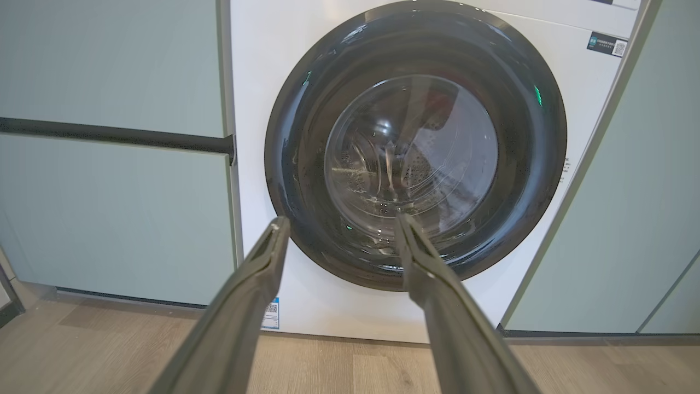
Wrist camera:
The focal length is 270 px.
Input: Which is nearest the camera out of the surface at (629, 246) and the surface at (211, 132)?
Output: The surface at (211, 132).
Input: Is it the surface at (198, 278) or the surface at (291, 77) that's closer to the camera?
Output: The surface at (291, 77).
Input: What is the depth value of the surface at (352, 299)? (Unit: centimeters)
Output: 59.5 cm.
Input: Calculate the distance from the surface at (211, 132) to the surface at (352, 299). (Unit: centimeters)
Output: 44.1 cm.
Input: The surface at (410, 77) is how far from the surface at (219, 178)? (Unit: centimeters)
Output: 37.1 cm.
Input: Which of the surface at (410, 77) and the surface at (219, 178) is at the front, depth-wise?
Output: The surface at (410, 77).
